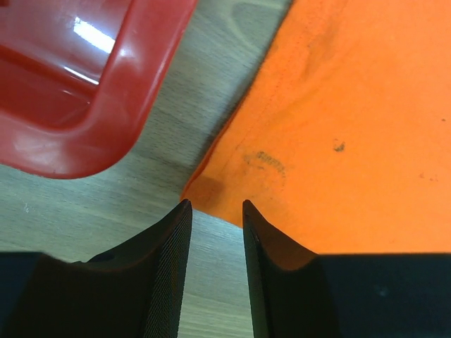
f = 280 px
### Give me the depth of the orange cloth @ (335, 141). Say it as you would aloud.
seventeen centimetres

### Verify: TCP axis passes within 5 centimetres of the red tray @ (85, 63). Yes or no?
no

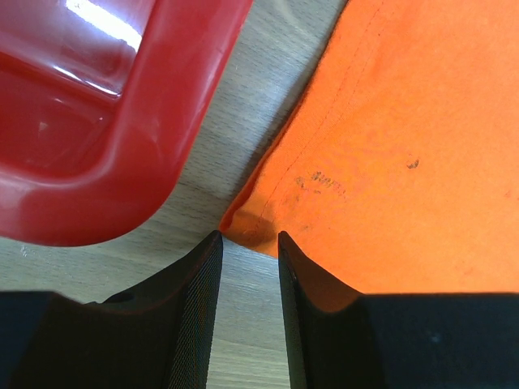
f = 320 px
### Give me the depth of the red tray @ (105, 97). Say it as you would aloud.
eleven centimetres

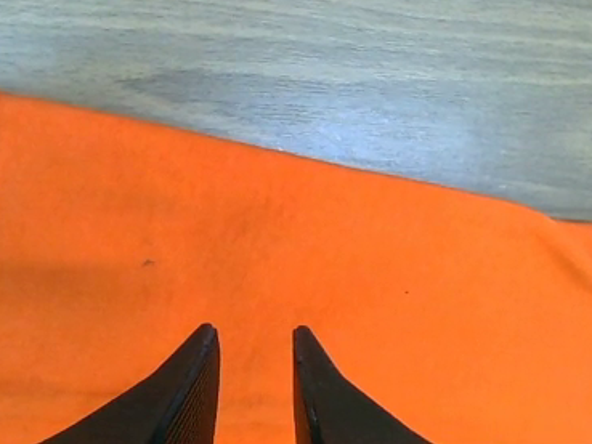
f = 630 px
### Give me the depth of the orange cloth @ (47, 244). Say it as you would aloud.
nineteen centimetres

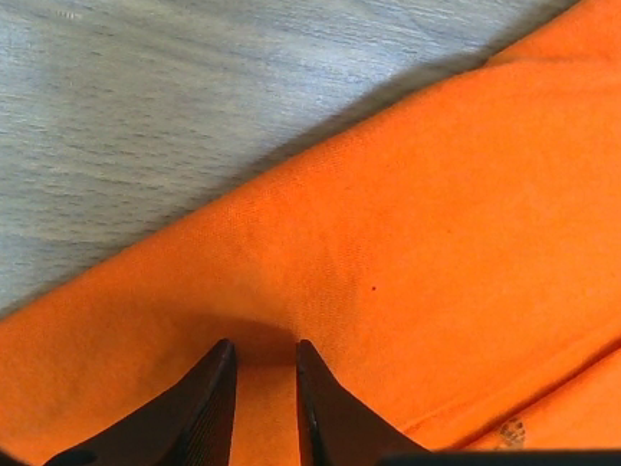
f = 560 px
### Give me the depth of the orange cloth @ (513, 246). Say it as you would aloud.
sixteen centimetres

